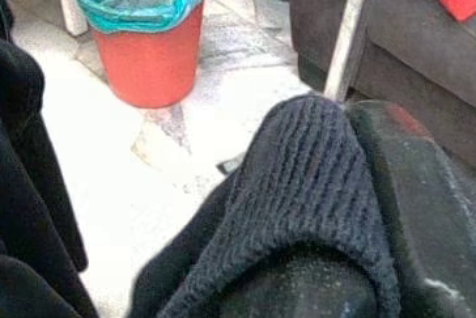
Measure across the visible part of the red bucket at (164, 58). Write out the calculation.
Actual size ≈ 19.1 cm
Opposite edges: (105, 71), (198, 51)
Size in the image = √((198 − 105)² + (71 − 51)²) = 95 px
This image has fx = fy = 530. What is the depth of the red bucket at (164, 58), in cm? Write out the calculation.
Depth = focal length × actual size / size in the image = 530 × 19.1 / 95 = 106.6 cm
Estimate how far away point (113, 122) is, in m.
1.04
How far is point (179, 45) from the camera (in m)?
0.96
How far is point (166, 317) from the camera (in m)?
0.06
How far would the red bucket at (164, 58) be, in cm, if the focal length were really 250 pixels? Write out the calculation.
Depth = focal length × actual size / size in the image = 250 × 19.1 / 95 = 50.3 cm
